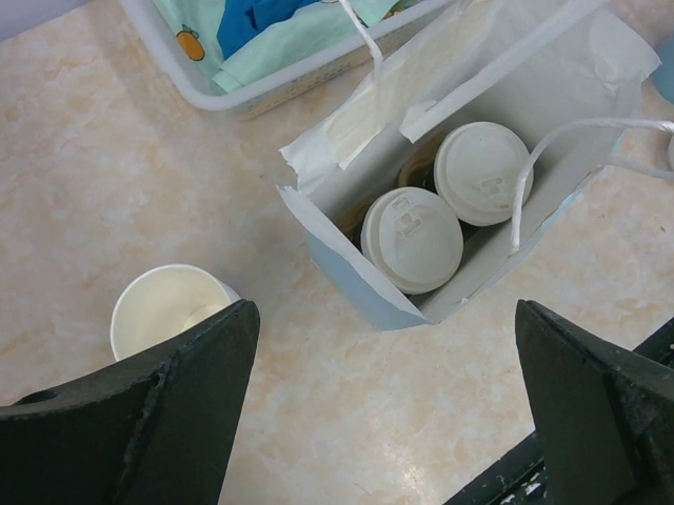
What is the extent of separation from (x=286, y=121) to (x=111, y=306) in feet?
0.91

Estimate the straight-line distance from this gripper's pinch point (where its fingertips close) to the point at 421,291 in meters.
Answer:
0.23

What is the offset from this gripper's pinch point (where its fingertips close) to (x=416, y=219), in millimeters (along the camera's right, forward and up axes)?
(50, 222, 47)

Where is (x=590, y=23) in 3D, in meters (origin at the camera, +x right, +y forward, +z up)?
(0.162, 0.274, 0.147)

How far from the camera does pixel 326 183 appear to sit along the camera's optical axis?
0.976 ft

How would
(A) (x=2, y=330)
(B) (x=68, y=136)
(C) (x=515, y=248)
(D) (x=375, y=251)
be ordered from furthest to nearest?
1. (B) (x=68, y=136)
2. (A) (x=2, y=330)
3. (D) (x=375, y=251)
4. (C) (x=515, y=248)

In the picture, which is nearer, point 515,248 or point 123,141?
point 515,248

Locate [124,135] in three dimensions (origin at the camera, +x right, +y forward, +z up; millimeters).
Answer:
(-239, 542, 134)

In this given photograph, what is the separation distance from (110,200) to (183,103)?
0.454 feet

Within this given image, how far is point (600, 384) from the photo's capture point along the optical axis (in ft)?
0.28

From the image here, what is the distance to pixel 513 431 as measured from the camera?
18.14 inches

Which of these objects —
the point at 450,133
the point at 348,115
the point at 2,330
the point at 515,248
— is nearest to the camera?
the point at 515,248

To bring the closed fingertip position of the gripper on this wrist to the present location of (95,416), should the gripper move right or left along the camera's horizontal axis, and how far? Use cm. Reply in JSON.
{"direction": "left", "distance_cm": 5.2}

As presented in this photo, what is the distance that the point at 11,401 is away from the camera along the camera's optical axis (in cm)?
48.0

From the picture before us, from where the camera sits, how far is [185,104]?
55.0cm

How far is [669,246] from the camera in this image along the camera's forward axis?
50.1 centimetres

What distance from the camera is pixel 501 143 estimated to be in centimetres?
37.8

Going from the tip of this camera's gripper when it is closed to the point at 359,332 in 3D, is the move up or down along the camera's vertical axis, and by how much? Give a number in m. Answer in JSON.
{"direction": "down", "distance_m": 0.067}

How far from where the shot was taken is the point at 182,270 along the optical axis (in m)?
0.35

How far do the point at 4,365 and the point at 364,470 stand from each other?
0.38 meters

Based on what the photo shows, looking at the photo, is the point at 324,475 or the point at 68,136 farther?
the point at 68,136

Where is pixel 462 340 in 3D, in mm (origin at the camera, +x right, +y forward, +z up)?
(137, 483, -96)

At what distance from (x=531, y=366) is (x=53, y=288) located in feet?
1.69

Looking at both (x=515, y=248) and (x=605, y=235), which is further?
(x=605, y=235)

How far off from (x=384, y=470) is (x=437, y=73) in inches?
14.83

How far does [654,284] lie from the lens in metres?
0.49

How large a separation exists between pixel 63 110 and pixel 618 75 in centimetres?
56.6
